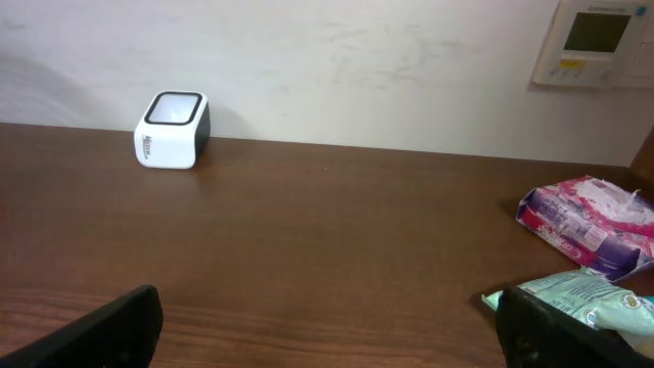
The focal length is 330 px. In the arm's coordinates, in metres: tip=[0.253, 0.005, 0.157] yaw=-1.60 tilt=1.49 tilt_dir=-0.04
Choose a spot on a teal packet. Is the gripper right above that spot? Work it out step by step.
Teal packet: pixel (603, 305)
Where the gripper would land: below the image
Error right in the image ≈ 0.235 m
Error up in the image ≈ 0.121 m
Image right, in the arm's axes = (cos(yaw), sin(yaw)) = (cos(-1.60), sin(-1.60)) = (-0.029, -1.000)
Image up, in the arm's axes = (-sin(yaw), cos(yaw)) = (1.000, -0.029)
Move = error right · image right + error up · image up = 0.235 · (-0.029, -1.000) + 0.121 · (1.000, -0.029) = (0.114, -0.239) m
Target = tip + move = (0.253, 0.005) + (0.114, -0.239) = (0.367, -0.234) m
Length of the move = √(0.114² + (-0.239)²) = 0.265 m
Lined up (within 0.02 m)? 0.265 ≥ 0.02, so no
